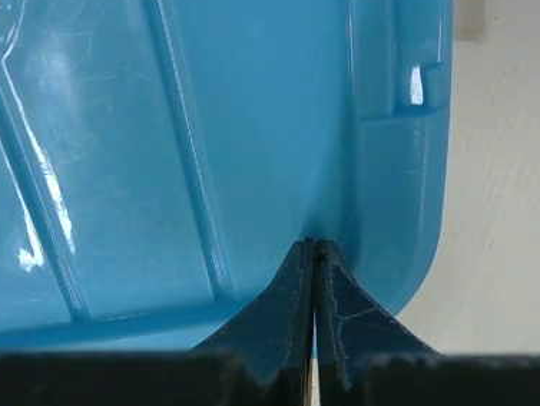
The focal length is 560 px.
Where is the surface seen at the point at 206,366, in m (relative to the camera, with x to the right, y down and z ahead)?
(-0.004, 0.010, 0.036)

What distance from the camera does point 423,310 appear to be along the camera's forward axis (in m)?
0.383

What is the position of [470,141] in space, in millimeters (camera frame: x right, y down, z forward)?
(120, -37, 323)

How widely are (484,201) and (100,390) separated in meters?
0.339

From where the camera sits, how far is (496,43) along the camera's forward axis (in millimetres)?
296

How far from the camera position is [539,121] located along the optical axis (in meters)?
0.316

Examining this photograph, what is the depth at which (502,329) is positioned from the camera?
389 mm

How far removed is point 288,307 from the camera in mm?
97

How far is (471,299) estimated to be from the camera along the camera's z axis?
0.377 metres

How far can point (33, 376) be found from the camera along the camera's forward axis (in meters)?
0.036

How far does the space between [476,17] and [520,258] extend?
164mm

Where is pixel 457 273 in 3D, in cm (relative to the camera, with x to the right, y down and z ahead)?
(12.6, 4.7, 36.8)

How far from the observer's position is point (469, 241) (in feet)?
1.167

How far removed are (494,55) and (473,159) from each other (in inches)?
2.51

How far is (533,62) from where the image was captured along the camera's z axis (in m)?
0.300
